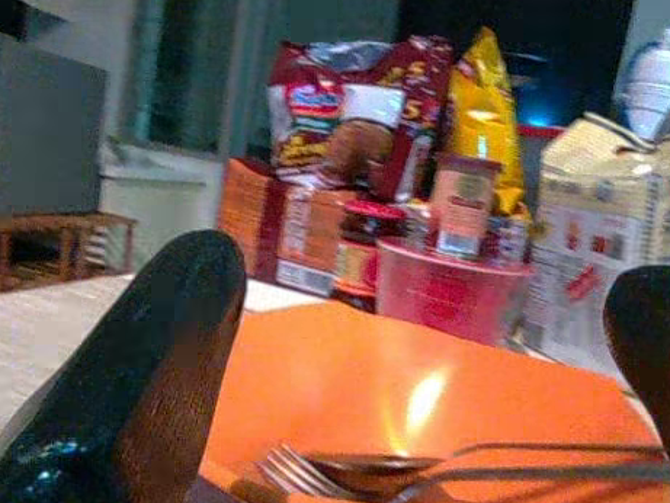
Question: Tell me the distance from the camera to the spot at pixel [394, 493].
Answer: 22.2 cm

Question: The spot at pixel [304, 272] is how far from the camera?
Answer: 62.0 cm

Question: Is the spot at pixel [281, 483] less than 34 cm away from where the picture was taken?
Answer: yes

Question: 40 cm — is the spot at pixel [246, 212] closer than that to the camera?
Answer: no

